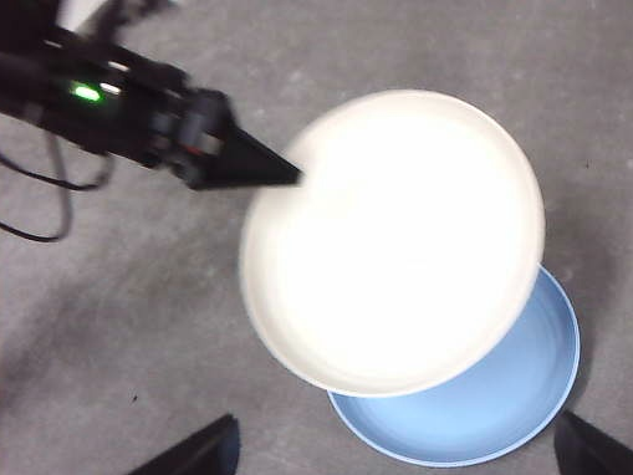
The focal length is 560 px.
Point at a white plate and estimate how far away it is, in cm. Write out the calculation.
Pixel: (388, 267)
Opposite edges: (303, 377), (483, 115)
Size in the image = √((483 - 303)² + (377 - 115)²) = 318 px
Actual size ≈ 19.9 cm
Depth = focal length × actual size / size in the image = 560 × 19.9 / 318 = 35.0 cm
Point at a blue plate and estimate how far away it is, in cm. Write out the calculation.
Pixel: (476, 417)
Opposite edges: (375, 448), (577, 329)
Size in the image = √((577 - 375)² + (448 - 329)²) = 234 px
Actual size ≈ 17.2 cm
Depth = focal length × actual size / size in the image = 560 × 17.2 / 234 = 41.2 cm
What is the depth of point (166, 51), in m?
0.783
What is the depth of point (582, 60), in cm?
61.5
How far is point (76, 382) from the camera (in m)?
0.506
